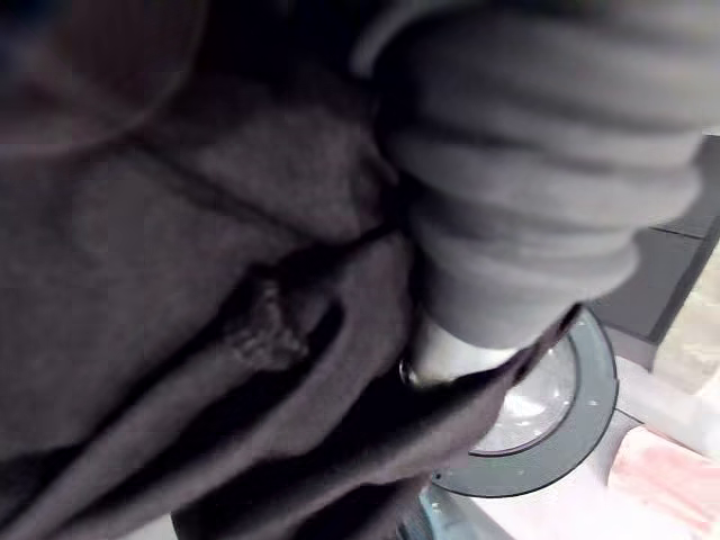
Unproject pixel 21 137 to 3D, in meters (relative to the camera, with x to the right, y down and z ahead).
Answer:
(-0.064, -0.026, 0.062)

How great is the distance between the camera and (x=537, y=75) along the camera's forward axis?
0.041 metres

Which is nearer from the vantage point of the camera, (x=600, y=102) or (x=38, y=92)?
(x=600, y=102)

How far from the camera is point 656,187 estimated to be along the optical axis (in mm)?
49

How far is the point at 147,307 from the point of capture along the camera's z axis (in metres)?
0.072

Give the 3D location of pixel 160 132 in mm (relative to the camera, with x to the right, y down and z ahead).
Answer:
(-38, -27, 63)

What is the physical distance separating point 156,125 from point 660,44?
0.271ft

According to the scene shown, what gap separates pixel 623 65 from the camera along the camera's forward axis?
0.125 feet

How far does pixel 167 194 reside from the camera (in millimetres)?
53

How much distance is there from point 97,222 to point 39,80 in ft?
0.094

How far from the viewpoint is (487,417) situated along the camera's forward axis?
79mm

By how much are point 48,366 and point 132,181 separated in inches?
1.55

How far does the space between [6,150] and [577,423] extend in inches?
24.63

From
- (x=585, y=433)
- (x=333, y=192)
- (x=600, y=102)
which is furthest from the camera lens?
(x=585, y=433)

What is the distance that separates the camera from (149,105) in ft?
0.233

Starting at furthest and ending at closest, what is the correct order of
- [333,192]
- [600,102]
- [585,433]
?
1. [585,433]
2. [333,192]
3. [600,102]

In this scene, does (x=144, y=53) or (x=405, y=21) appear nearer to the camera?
(x=405, y=21)

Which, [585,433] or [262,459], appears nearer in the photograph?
[262,459]

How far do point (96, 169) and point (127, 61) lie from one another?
0.023 meters

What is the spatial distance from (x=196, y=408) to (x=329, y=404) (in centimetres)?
2.4

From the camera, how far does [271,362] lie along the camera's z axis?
61mm

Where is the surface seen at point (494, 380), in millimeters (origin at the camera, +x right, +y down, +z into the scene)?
(27, 21, 72)

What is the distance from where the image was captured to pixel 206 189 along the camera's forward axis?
2.14 inches
